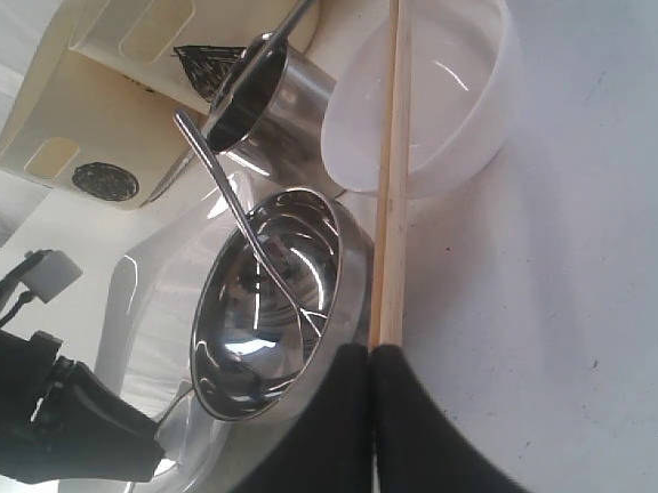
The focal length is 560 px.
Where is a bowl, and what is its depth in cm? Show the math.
Pixel: (247, 371)
Opposite edges: (199, 398), (355, 222)
Span in the image = sqrt((355 - 199)^2 + (398 - 222)^2) = 235 px
Real span ≈ 13.8 cm
Depth = focal length * real span / span in the image = 560 * 13.8 / 235 = 32.9 cm
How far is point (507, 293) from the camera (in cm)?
28.2
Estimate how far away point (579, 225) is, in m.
0.270
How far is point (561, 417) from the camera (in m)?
0.236
